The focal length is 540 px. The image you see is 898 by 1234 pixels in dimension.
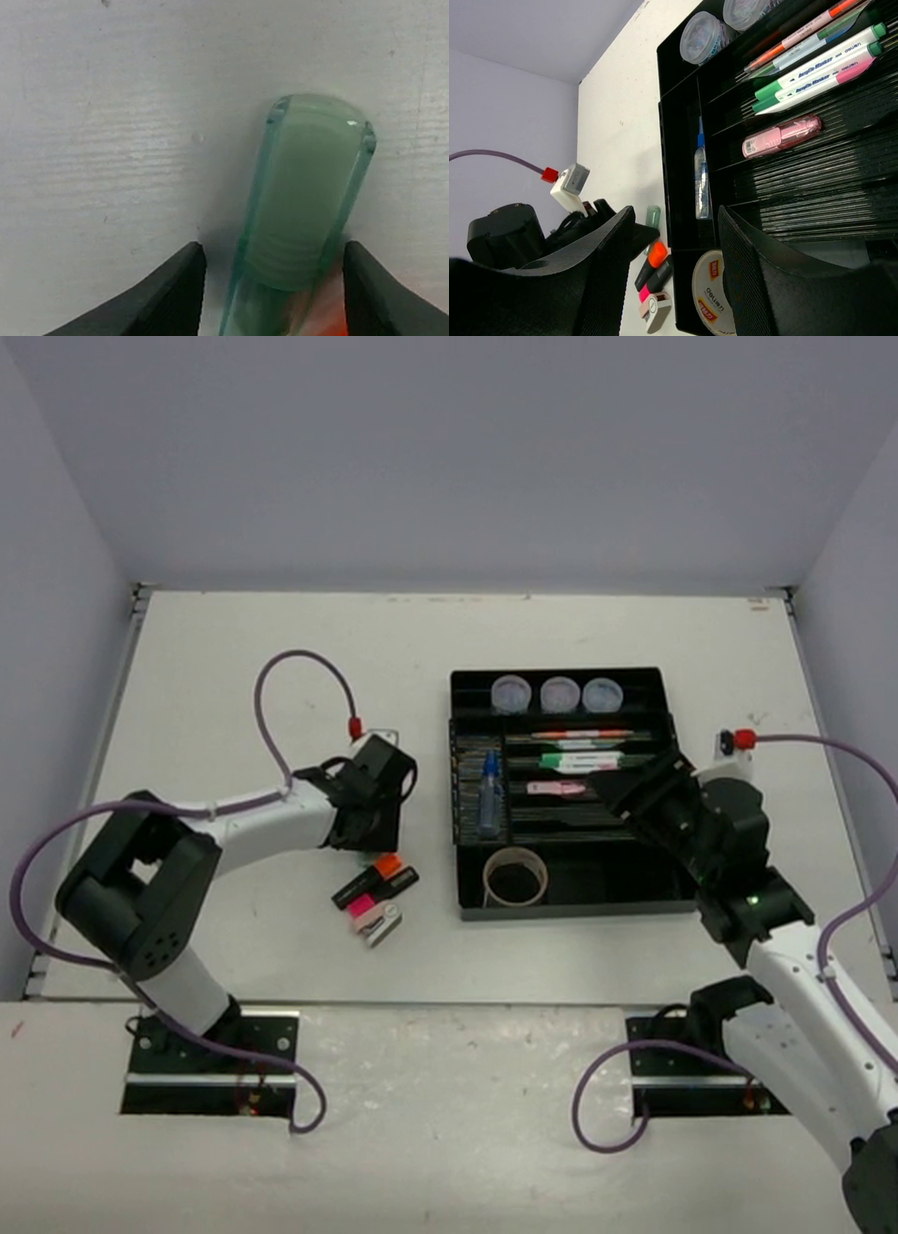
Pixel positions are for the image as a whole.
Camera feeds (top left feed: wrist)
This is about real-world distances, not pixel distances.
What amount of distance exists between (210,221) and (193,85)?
3.7 centimetres

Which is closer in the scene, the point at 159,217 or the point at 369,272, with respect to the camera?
the point at 369,272

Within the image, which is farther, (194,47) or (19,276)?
(19,276)

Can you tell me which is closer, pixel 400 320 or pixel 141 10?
pixel 400 320

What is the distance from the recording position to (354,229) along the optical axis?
0.473 feet

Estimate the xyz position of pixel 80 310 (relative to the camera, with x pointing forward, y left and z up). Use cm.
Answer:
(16.4, 4.2, -4.3)

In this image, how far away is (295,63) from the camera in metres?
0.132

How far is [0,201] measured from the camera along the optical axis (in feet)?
0.508

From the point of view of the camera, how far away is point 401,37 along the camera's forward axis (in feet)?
0.415

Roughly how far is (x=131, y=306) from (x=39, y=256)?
0.068 meters

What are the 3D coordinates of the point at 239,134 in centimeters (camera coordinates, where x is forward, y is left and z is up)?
(14.0, -0.4, 0.8)

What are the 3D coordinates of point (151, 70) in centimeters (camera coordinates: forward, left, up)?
(13.7, 1.8, 2.4)

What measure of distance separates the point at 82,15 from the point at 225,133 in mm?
44

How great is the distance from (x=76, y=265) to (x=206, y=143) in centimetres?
5.4

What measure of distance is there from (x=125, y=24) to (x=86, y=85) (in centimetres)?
1.9

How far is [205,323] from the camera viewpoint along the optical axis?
0.160 m

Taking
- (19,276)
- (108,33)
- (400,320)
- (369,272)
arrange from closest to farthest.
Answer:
(400,320)
(369,272)
(108,33)
(19,276)

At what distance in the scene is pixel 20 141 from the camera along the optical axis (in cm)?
14.8

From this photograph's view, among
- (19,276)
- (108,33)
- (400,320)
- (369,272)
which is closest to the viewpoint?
(400,320)

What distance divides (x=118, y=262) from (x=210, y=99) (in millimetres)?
55

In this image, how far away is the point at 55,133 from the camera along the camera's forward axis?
0.146 meters

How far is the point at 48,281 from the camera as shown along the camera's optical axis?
0.532 ft

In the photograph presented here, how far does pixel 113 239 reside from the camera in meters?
0.155
